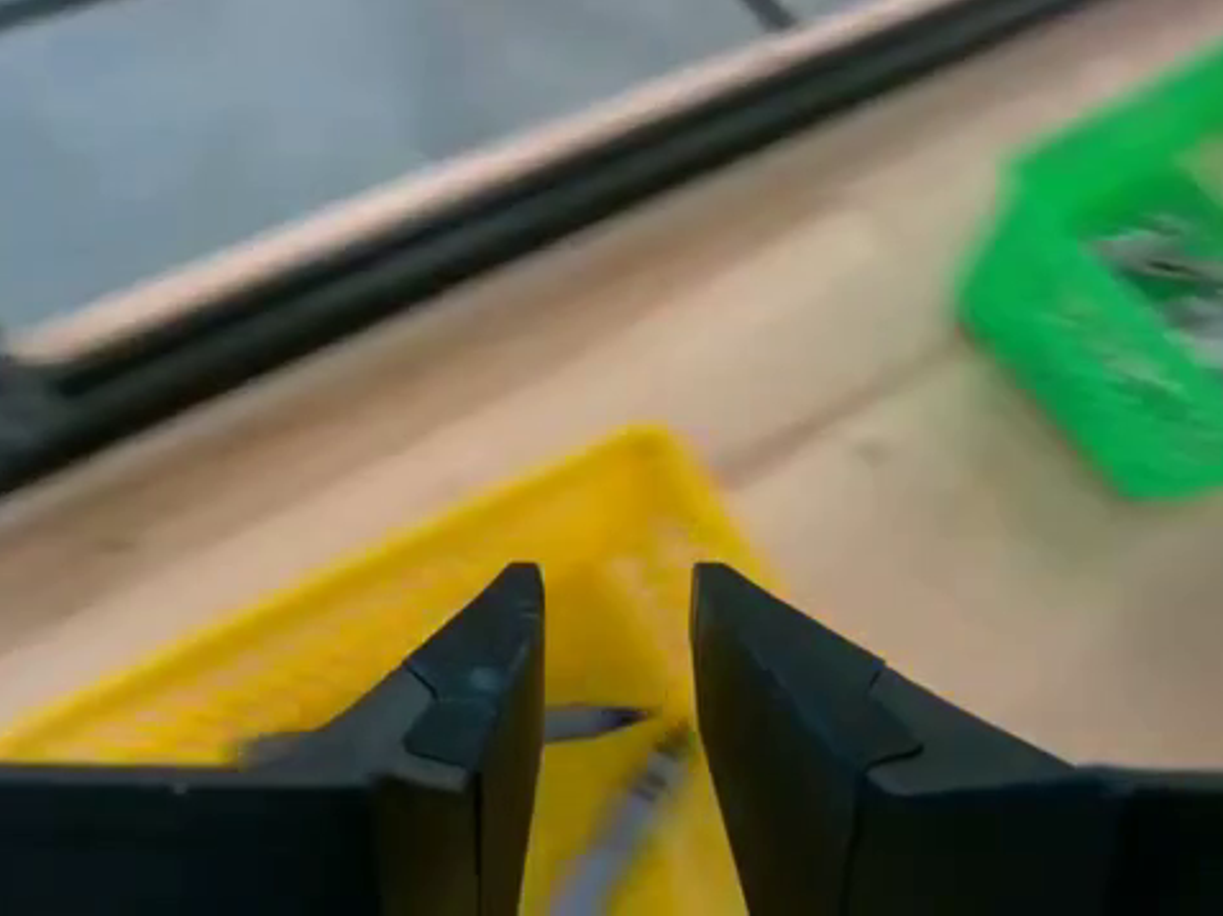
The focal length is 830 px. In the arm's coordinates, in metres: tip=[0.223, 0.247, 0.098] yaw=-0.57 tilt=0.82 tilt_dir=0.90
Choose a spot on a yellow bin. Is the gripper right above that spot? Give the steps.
Yellow bin: pixel (615, 518)
Spot straight below the gripper: (548, 733)
Offset right in the image ≈ 0.014 m
Offset up in the image ≈ 0.047 m
Image right, in the arm's axes = (cos(yaw), sin(yaw)) = (cos(-0.57), sin(-0.57)) = (0.842, -0.540)
Image up, in the arm's axes = (-sin(yaw), cos(yaw)) = (0.540, 0.842)
Move = offset right × image right + offset up × image up = 0.014 × (0.842, -0.540) + 0.047 × (0.540, 0.842) = (0.037, 0.032) m
New position = tip + move = (0.223, 0.247) + (0.037, 0.032) = (0.260, 0.279) m
Distance to move = √(0.037² + 0.032²) = 0.049 m
Lined up (within 0.02 m)? 0.049 ≥ 0.02, so no
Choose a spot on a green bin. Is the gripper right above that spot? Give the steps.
Green bin: pixel (1219, 157)
Spot straight below the gripper: (548, 733)
Offset right in the image ≈ 0.243 m
Offset up in the image ≈ 0.199 m
Image right, in the arm's axes = (cos(yaw), sin(yaw)) = (cos(-0.57), sin(-0.57)) = (0.842, -0.540)
Image up, in the arm's axes = (-sin(yaw), cos(yaw)) = (0.540, 0.842)
Move = offset right × image right + offset up × image up = 0.243 × (0.842, -0.540) + 0.199 × (0.540, 0.842) = (0.312, 0.036) m
New position = tip + move = (0.223, 0.247) + (0.312, 0.036) = (0.535, 0.283) m
Distance to move = √(0.312² + 0.036²) = 0.314 m
Lined up (within 0.02 m)? 0.314 ≥ 0.02, so no
